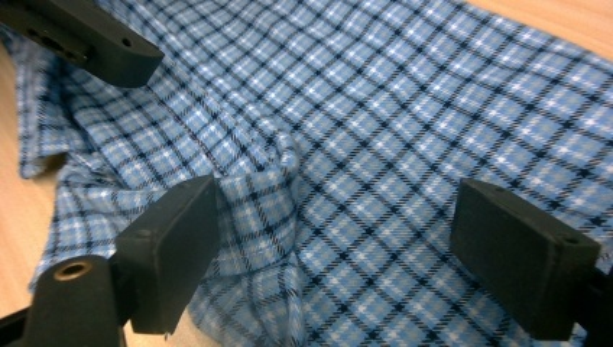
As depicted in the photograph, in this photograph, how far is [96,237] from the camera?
0.106m

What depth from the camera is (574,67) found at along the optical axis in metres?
0.102

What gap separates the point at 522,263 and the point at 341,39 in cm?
10.1

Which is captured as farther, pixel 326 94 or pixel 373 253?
pixel 326 94

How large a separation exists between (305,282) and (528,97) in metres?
0.095

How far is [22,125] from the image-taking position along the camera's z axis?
0.127m

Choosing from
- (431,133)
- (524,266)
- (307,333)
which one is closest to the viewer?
(524,266)

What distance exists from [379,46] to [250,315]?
0.106m

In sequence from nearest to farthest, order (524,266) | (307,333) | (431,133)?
(524,266), (307,333), (431,133)

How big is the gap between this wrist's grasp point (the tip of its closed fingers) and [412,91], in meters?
0.048

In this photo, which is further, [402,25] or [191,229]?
[402,25]

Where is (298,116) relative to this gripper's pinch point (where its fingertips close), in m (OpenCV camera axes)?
(-0.012, -0.028, 0.007)

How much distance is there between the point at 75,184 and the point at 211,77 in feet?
0.215

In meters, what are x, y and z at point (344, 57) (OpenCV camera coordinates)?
(0.015, -0.046, 0.125)

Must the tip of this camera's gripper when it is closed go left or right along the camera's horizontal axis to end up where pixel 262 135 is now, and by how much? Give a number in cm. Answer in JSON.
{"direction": "left", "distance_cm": 2.5}

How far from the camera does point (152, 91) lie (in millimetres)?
131

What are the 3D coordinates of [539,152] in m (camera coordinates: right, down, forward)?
(0.073, -0.006, 0.097)

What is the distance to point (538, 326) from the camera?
0.200ft

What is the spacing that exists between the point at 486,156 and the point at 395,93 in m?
0.038

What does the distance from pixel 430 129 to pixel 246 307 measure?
0.086 m

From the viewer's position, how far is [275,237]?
0.321 ft

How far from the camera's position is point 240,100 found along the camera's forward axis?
0.125 meters

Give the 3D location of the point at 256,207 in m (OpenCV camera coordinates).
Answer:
(-0.015, 0.010, 0.096)

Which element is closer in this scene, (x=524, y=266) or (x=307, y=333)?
(x=524, y=266)

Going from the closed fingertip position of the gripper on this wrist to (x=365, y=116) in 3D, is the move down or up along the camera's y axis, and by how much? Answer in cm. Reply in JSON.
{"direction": "up", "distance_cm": 2.7}

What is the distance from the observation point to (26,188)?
0.123 meters

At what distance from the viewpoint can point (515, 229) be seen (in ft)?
0.213
